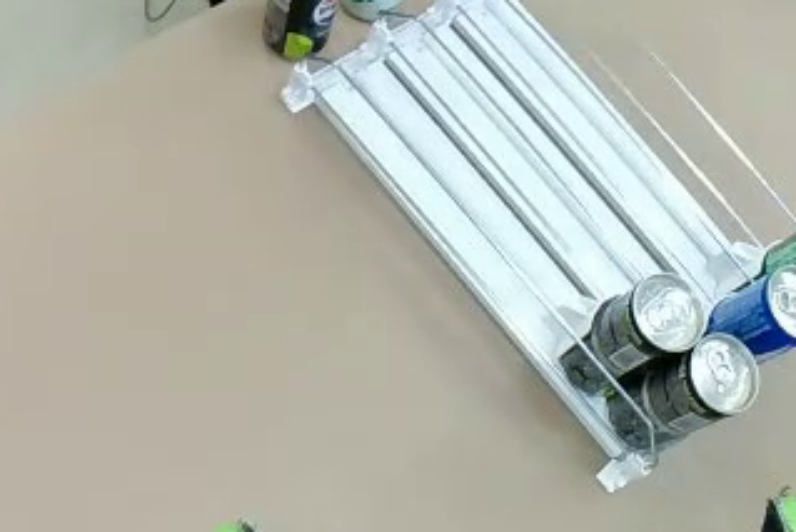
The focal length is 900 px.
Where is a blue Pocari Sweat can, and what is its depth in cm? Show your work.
Location: (777, 315)
Edge pixels: (752, 282), (785, 349)
Apparent size = √((785 − 752)² + (349 − 282)²) = 75 px
Physical size ≈ 5.0 cm
Distance = focal length × physical size / apparent size = 900 × 5.0 / 75 = 60.0 cm
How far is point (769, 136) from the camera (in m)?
0.808
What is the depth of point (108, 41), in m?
1.618
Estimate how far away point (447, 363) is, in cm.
62.8
